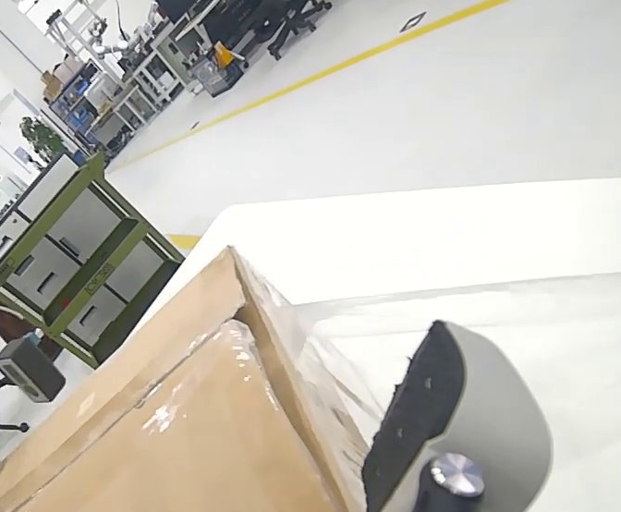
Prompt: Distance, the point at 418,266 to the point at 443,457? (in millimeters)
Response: 373 mm.

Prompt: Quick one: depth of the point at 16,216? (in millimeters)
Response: 1696 mm.

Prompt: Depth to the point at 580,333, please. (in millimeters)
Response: 311 mm.

